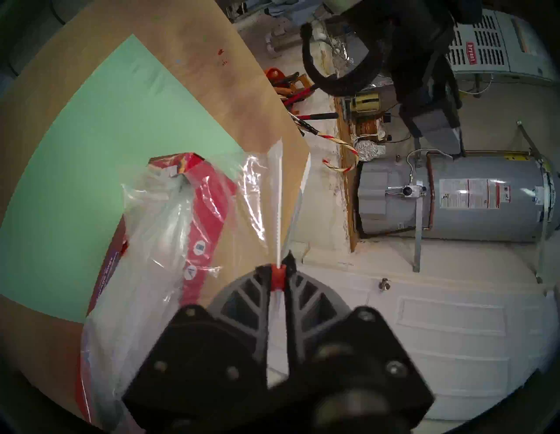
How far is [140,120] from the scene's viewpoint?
201 millimetres

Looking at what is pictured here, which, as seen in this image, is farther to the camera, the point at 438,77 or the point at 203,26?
the point at 203,26

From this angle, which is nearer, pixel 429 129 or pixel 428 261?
pixel 429 129

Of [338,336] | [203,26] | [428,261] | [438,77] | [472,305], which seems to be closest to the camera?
[338,336]

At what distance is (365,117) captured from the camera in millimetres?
1467

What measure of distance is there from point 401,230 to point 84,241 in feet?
5.516

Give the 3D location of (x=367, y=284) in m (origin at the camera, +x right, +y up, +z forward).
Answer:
(0.605, -0.489, 1.374)

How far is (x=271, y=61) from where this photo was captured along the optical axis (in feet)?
4.151

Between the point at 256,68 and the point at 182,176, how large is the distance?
274mm

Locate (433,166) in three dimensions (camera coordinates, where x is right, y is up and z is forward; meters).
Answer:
(1.038, 0.303, 1.302)

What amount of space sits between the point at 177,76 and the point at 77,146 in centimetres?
13.9

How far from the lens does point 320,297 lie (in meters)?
0.091

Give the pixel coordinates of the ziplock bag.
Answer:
(157,249)

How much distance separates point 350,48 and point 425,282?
1541mm

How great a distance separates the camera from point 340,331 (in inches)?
2.70

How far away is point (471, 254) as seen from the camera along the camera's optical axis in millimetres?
1280

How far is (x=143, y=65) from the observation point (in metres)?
0.193

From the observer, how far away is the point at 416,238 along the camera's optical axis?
1331 millimetres
